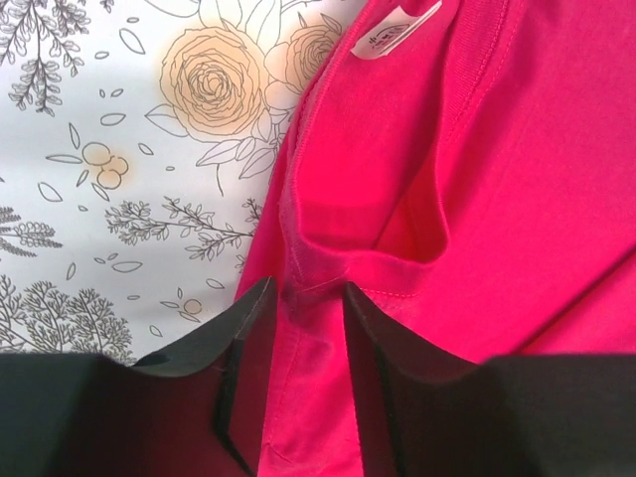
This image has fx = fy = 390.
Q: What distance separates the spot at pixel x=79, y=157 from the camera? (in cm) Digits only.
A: 14.2
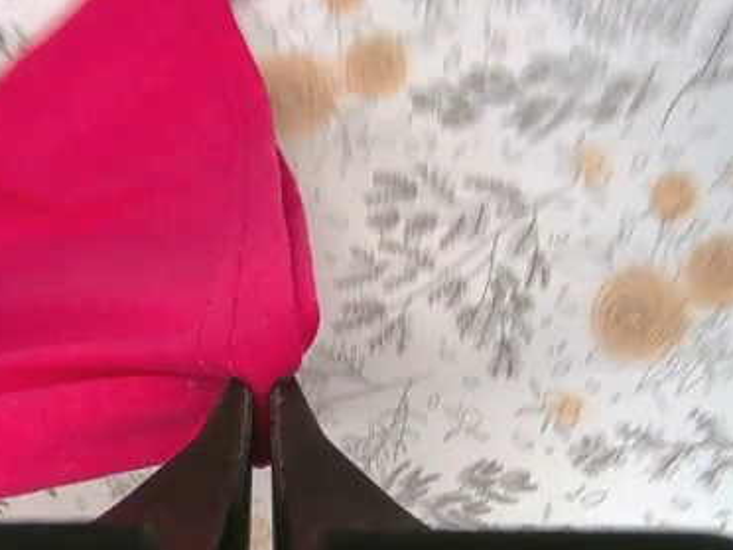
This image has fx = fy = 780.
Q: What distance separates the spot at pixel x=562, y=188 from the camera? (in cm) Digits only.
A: 35.5
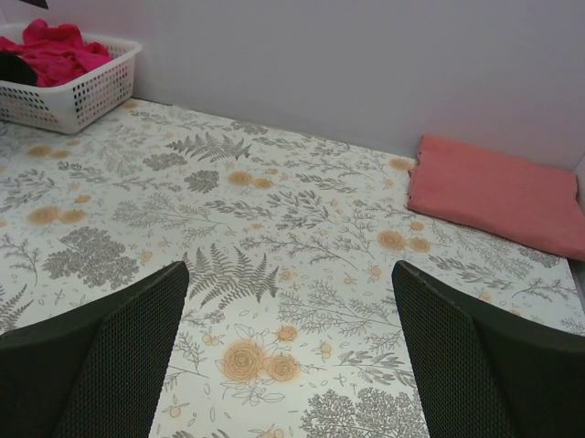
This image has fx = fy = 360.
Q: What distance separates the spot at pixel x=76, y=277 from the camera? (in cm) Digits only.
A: 43.2
